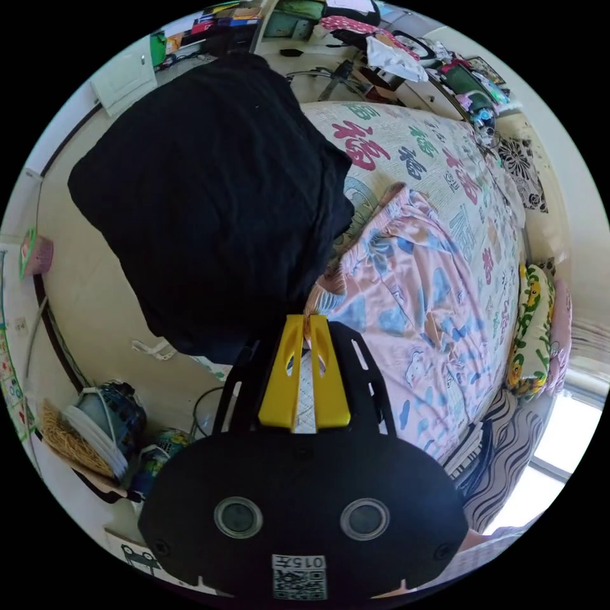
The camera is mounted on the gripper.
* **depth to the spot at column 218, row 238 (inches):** 5
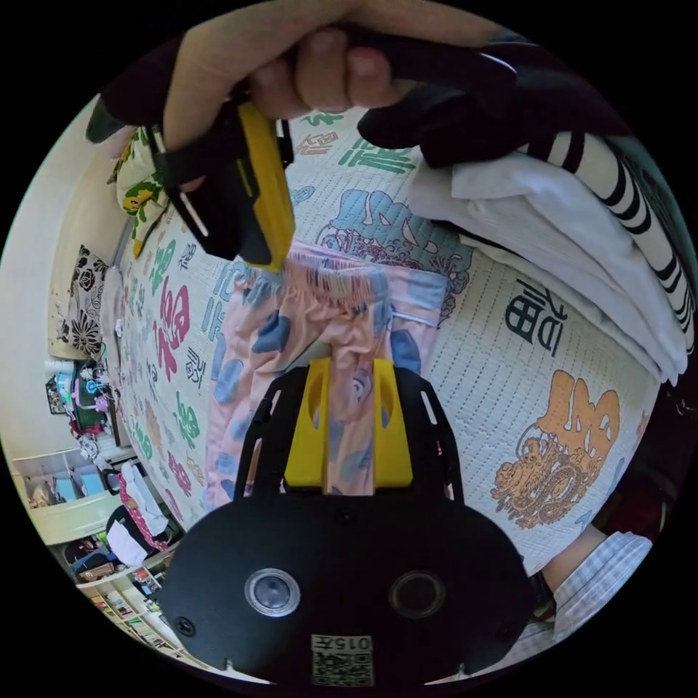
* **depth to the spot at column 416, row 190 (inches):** 5
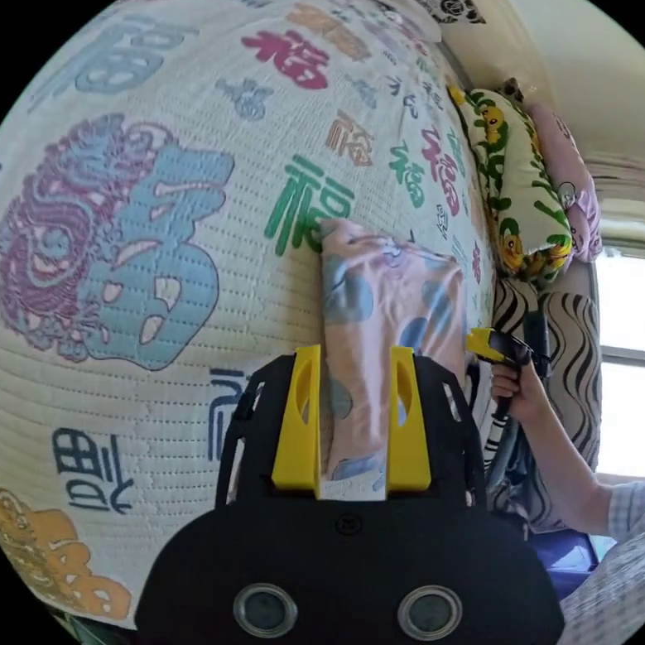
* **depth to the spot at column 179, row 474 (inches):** 6
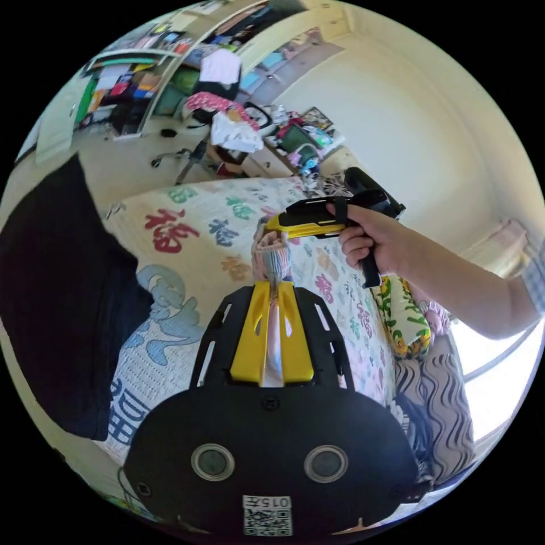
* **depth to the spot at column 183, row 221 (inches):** 14
